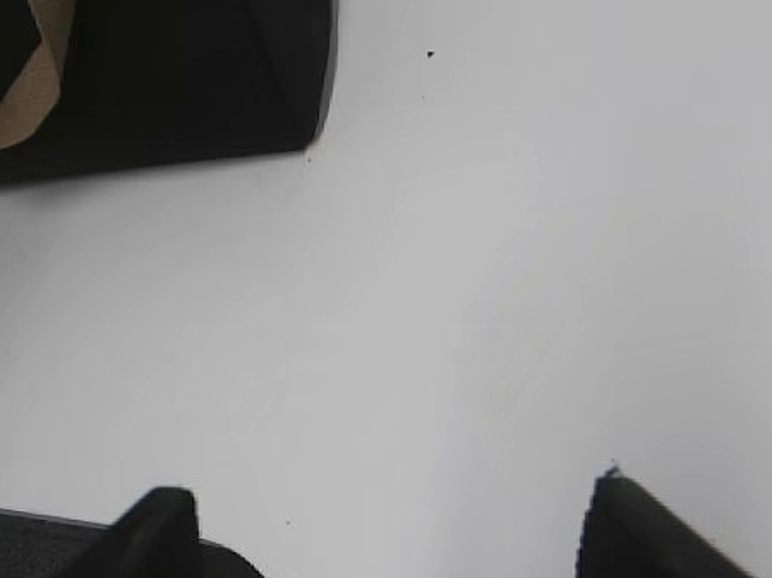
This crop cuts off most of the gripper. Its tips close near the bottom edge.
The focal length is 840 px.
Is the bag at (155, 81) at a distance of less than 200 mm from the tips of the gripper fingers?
no
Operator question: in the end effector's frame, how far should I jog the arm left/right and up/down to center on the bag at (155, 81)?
left 93 mm / up 38 mm
